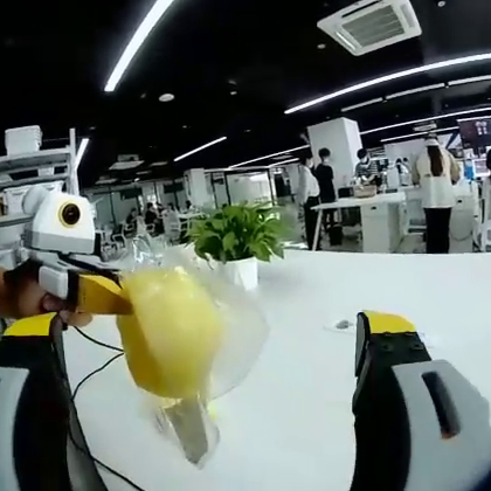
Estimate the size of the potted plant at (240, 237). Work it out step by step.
Physical size ≈ 26.7 cm
Opposite edges: (218, 262), (267, 207)
Size in pixels = √((267 - 218)² + (262 - 207)²) = 74 px
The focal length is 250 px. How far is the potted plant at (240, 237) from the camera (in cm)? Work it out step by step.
Depth = focal length × physical size / size in pixels = 250 × 26.7 / 74 = 90.2 cm
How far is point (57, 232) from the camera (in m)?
0.213
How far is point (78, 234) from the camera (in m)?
0.231
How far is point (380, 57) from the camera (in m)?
2.297
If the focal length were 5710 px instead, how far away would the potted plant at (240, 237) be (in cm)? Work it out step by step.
Depth = focal length × physical size / size in pixels = 5710 × 26.7 / 74 = 2060.2 cm
